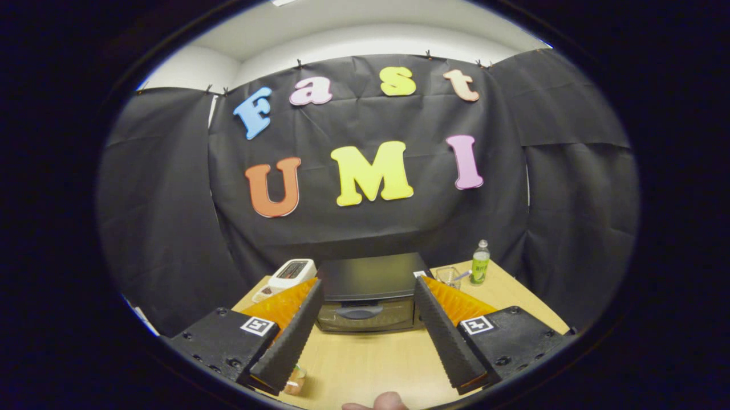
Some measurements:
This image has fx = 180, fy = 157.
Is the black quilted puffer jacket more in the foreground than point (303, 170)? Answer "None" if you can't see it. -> None
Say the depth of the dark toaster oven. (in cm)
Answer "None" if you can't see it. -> around 37.9 centimetres
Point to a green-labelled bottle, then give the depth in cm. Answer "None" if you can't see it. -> (480, 263), 50.9 centimetres
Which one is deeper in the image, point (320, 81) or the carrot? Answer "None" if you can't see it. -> None
